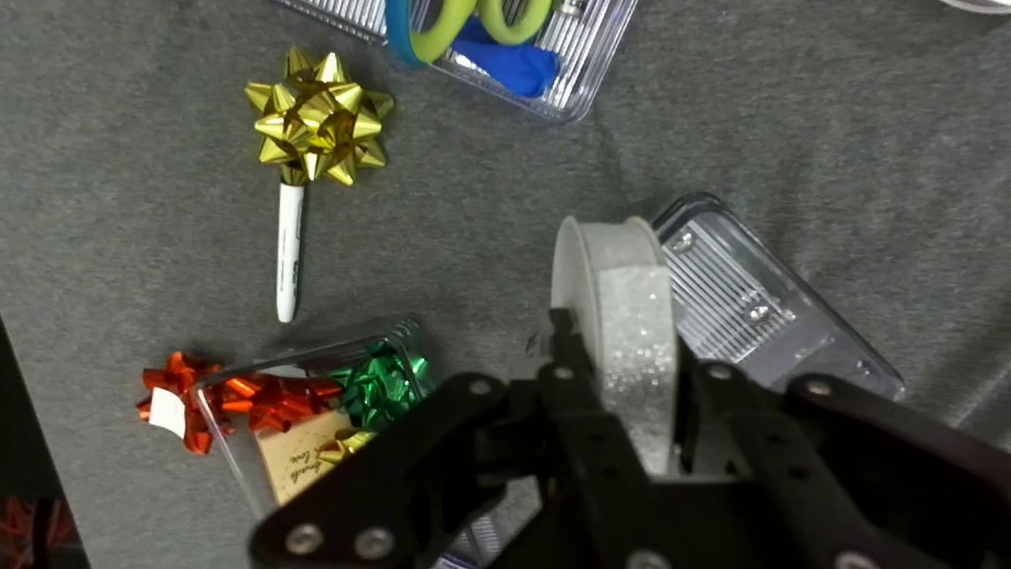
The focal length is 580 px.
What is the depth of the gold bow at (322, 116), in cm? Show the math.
Physical size ≈ 5.8 cm
Edge pixels: (262, 116), (383, 116)
Apparent size = 383 - 262 = 121 px
Distance = focal length * physical size / apparent size = 580 * 5.8 / 121 = 27.8 cm
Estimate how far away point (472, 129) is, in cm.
30.4
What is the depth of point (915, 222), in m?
0.278
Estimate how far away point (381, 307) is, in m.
0.346
